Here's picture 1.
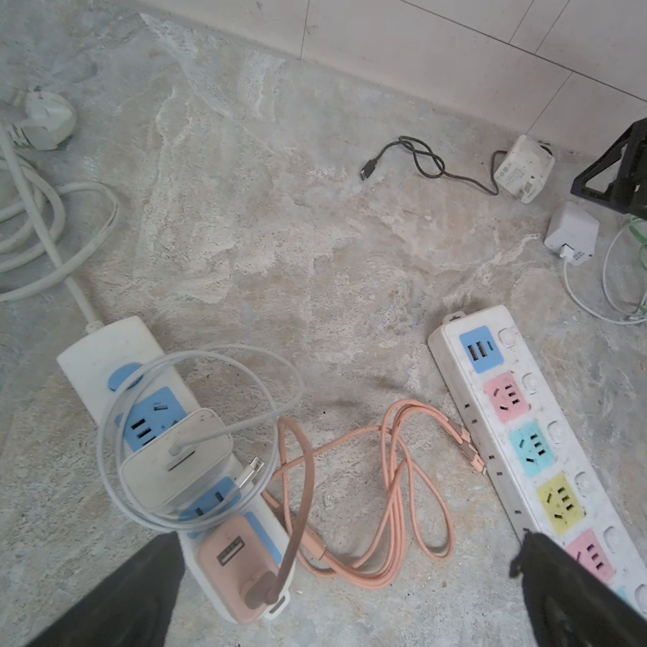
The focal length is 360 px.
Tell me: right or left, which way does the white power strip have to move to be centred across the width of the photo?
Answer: left
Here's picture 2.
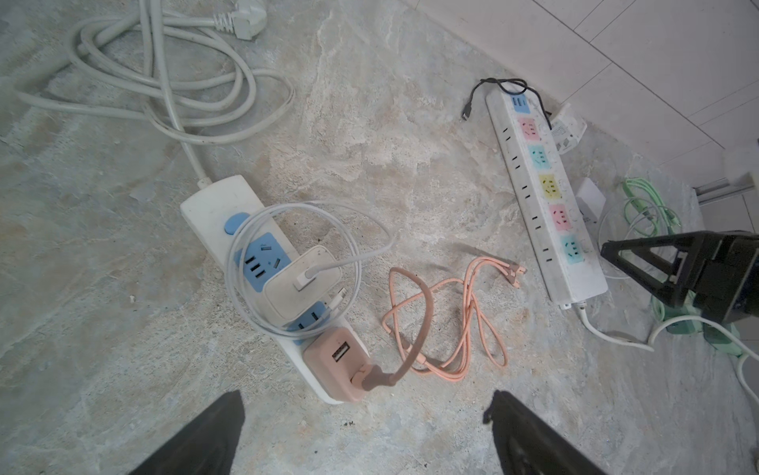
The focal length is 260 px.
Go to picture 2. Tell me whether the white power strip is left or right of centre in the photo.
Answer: right
